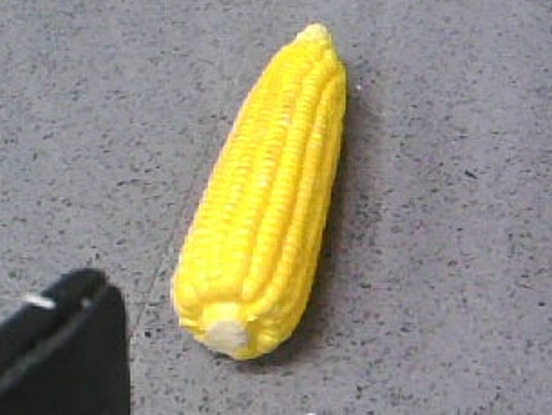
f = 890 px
open gripper how much for the corn?
Answer:
46 millimetres
Tell me how far into the scene the corn sits, measured from the camera.
Answer:
305 millimetres
